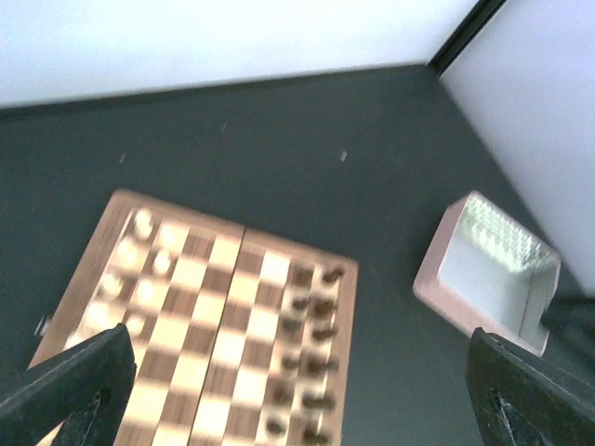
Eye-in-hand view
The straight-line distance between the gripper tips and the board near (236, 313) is 290 mm.
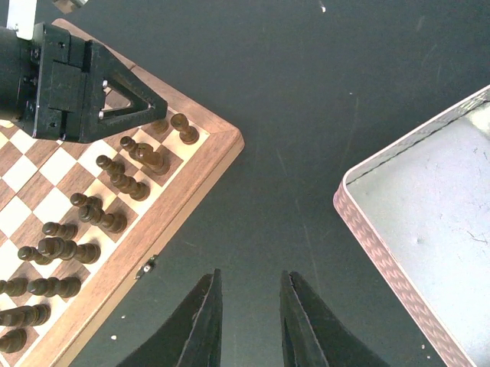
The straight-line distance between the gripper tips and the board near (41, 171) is 280 mm.
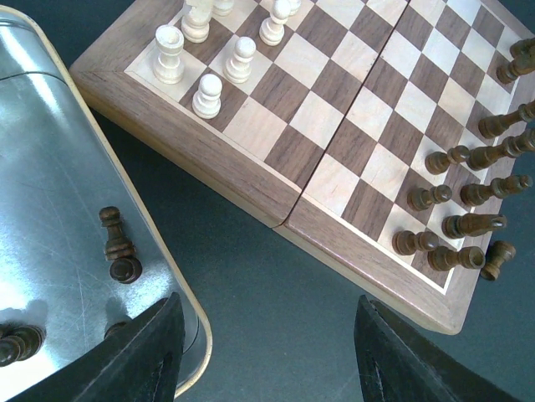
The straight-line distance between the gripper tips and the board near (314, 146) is 134 mm.
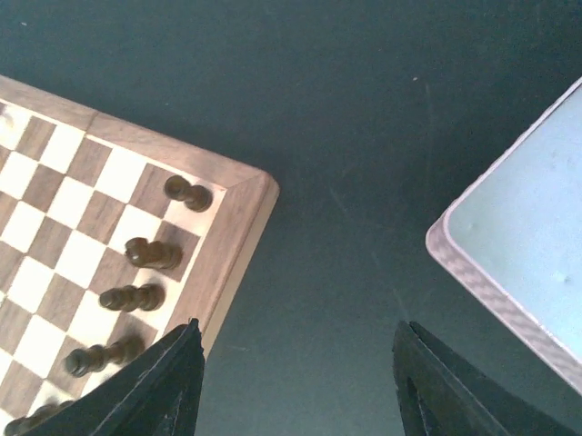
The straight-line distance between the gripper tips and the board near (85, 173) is 218 mm.
